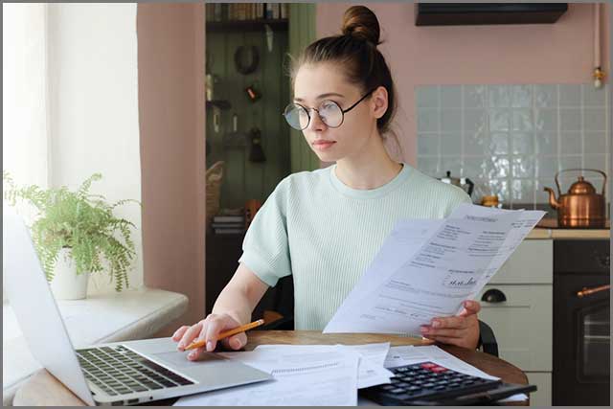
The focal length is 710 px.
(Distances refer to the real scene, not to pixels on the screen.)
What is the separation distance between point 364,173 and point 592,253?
75.5 inches

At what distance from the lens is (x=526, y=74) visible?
3887mm

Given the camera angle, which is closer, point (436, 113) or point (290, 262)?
point (290, 262)

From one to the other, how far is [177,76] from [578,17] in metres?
2.22

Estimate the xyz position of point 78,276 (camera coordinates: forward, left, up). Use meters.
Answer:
(2.10, 0.67, -0.21)

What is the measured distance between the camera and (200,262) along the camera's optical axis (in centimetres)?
348

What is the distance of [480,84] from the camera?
3.91m

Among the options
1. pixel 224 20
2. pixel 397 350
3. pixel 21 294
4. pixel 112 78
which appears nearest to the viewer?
pixel 21 294

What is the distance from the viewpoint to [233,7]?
14.7 feet

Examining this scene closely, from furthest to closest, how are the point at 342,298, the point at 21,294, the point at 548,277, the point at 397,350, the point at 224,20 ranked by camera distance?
the point at 224,20 → the point at 548,277 → the point at 342,298 → the point at 397,350 → the point at 21,294

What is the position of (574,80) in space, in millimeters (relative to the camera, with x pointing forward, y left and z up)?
(3865, -1456, 672)

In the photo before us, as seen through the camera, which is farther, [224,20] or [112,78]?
[224,20]

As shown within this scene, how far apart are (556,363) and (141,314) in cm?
206

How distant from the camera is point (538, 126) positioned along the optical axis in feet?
12.8

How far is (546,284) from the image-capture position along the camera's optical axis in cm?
318

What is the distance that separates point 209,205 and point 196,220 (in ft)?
1.14

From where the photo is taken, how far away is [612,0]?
308 centimetres

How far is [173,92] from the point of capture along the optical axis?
9.75 ft

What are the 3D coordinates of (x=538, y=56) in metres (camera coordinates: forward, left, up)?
(3.88, -1.27, 0.81)

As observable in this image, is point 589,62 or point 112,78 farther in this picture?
point 589,62

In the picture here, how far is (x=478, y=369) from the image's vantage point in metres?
1.04

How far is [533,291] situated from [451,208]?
1.75 m

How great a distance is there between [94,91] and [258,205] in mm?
1801
